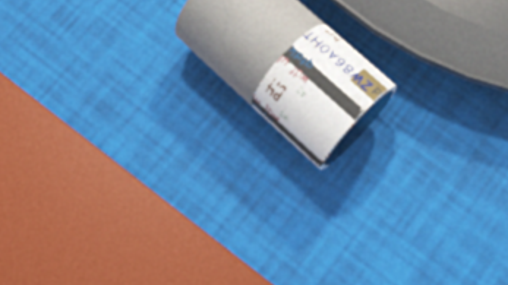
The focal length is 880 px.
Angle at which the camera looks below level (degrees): 74°
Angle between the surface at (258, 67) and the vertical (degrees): 50°
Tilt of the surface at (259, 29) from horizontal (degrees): 10°
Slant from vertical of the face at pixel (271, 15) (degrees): 80°
